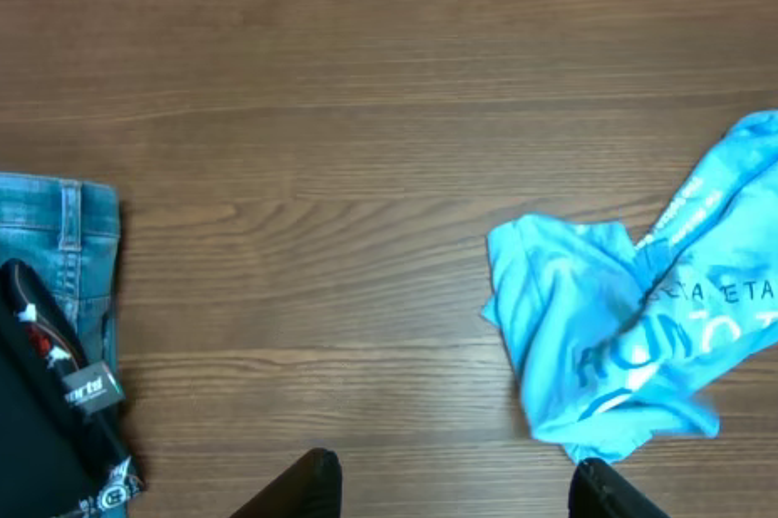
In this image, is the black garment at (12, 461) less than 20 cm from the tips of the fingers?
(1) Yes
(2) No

2

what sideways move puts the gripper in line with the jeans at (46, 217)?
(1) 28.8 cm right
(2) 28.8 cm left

2

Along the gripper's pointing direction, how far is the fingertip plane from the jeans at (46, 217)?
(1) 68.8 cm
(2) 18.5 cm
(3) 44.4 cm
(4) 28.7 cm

4

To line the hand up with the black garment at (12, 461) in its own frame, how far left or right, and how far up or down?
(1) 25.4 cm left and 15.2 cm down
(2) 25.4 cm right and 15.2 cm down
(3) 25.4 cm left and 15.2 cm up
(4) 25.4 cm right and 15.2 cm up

1

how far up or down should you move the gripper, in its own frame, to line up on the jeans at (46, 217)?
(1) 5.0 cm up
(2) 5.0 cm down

2

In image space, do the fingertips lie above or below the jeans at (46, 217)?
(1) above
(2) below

2

